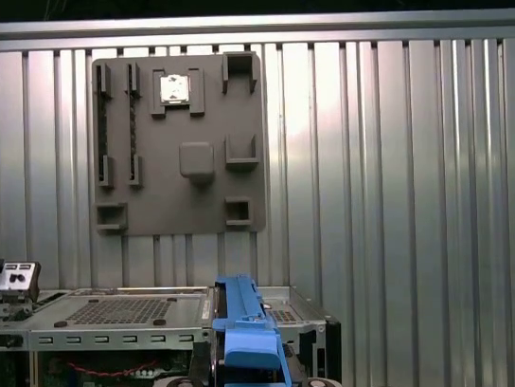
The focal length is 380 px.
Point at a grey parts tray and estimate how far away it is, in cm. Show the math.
Location: (184, 134)
Edge pixels: (176, 57), (181, 233)
Apparent size = √((181 - 176)² + (233 - 57)²) = 176 px
Real size ≈ 21.6 cm
Depth = focal length × real size / apparent size = 380 × 21.6 / 176 = 46.6 cm
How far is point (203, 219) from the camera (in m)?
0.460
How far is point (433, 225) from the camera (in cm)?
46.8
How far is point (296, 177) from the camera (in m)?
0.468
